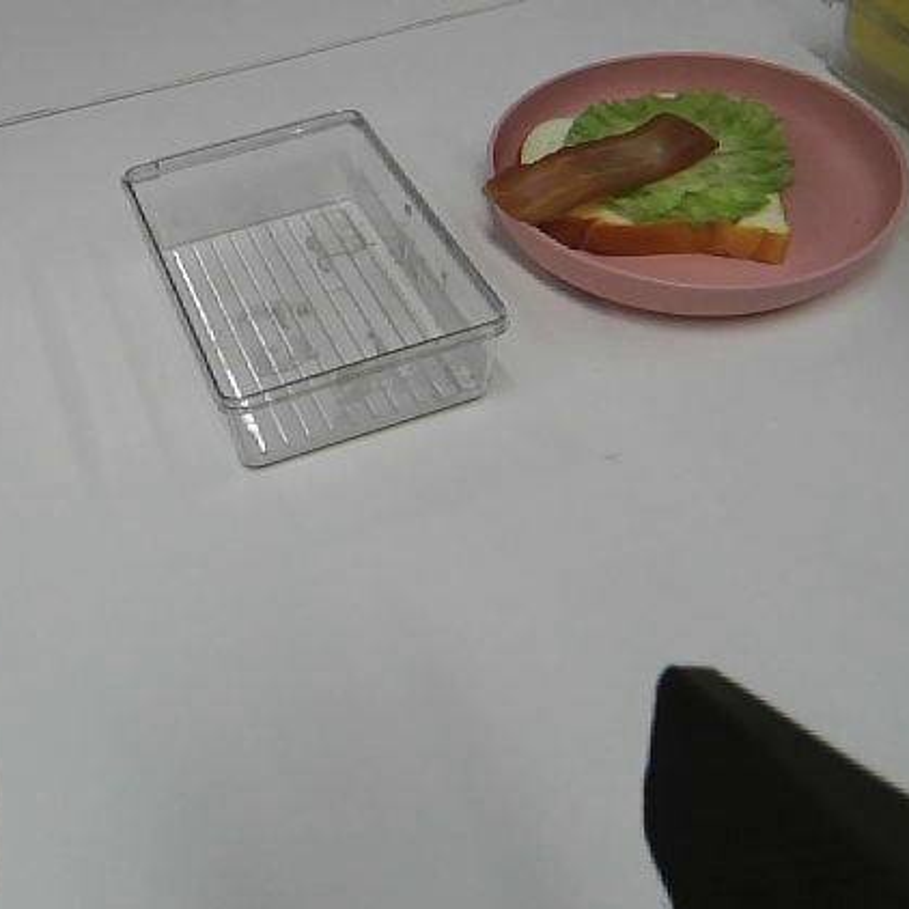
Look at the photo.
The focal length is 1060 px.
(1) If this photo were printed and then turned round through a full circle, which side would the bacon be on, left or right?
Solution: Right
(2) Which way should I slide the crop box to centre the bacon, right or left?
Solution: Right
